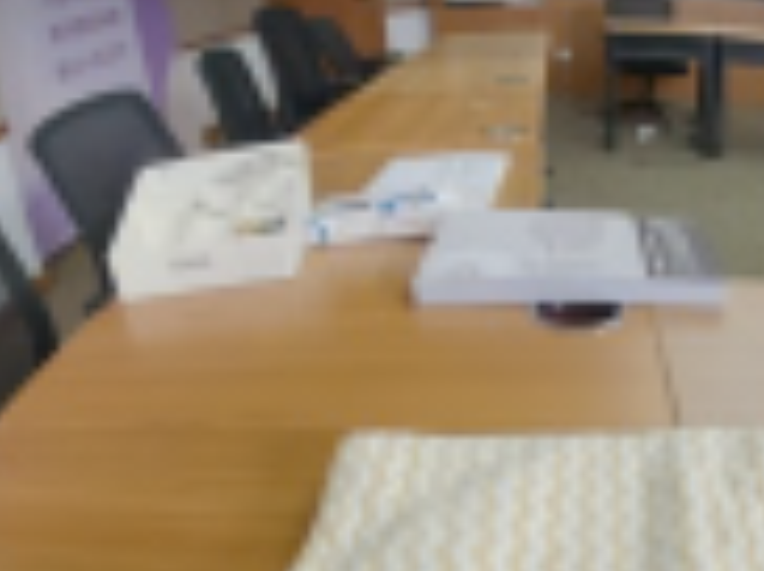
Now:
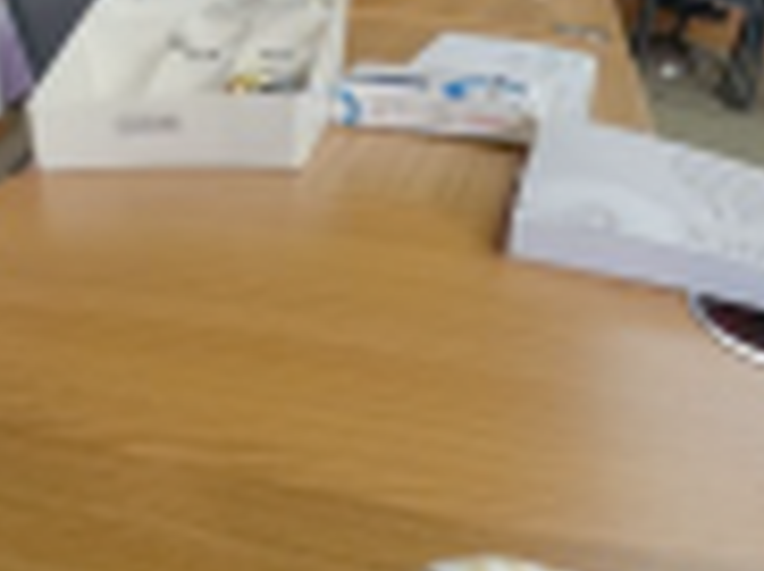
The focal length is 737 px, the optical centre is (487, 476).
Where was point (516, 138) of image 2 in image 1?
[428, 232]
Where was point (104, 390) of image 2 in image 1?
[193, 405]
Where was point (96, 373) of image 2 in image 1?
[187, 399]
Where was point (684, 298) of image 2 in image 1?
[525, 308]
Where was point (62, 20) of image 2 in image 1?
[108, 192]
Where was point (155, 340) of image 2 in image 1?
[217, 379]
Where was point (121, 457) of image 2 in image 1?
[206, 430]
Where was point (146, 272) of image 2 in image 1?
[207, 348]
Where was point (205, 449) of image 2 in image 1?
[250, 420]
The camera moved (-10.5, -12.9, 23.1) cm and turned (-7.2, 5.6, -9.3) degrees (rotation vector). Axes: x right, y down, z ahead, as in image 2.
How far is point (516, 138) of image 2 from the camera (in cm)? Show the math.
Same point in image 1: (428, 232)
Lens distortion: too large to triangulate
Depth by eye: about 51.7 cm
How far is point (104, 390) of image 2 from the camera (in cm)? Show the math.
Same point in image 1: (193, 405)
Lens distortion: too large to triangulate
Depth by eye: about 28.5 cm
